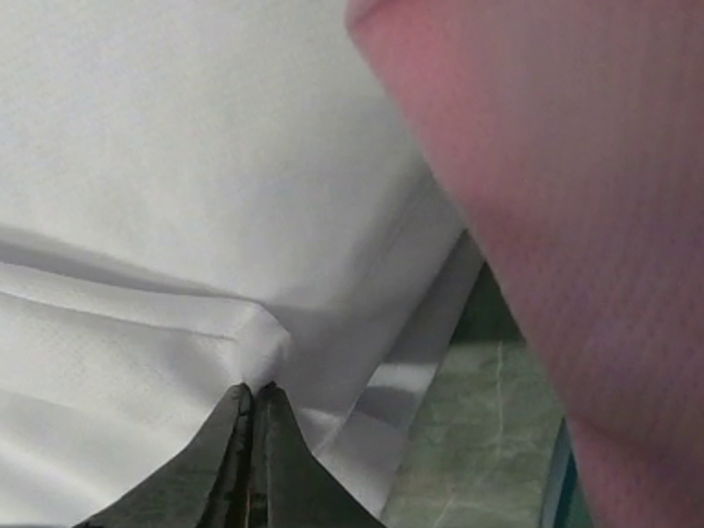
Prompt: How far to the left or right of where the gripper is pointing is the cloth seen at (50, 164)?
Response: left: 4.0 centimeters

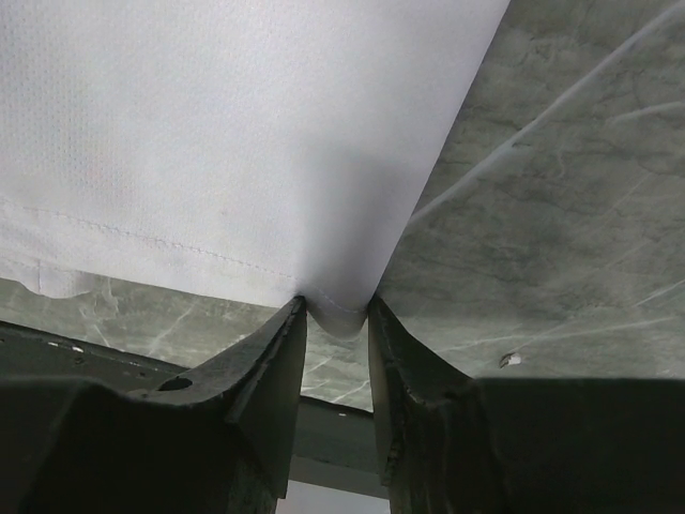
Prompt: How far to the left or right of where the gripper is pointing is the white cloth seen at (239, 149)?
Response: left: 2.4 centimeters

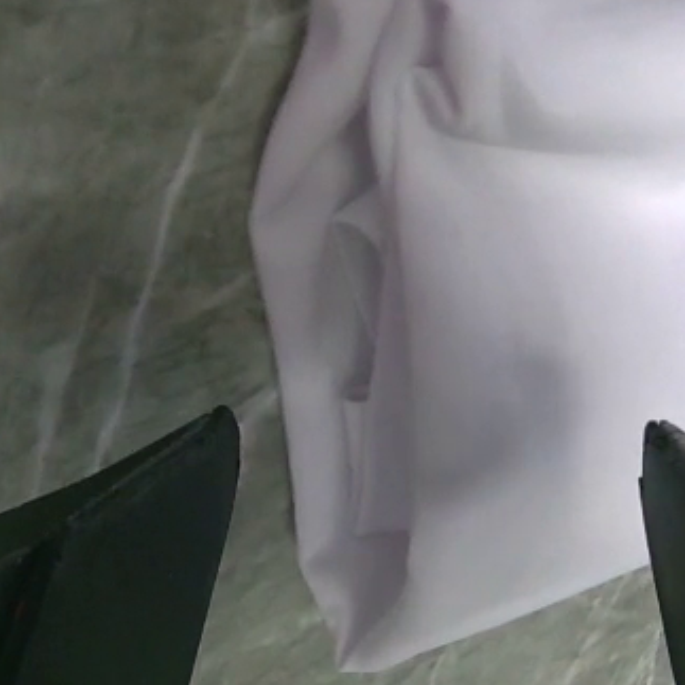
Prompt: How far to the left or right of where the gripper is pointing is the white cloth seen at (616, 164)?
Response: right: 3.7 centimeters

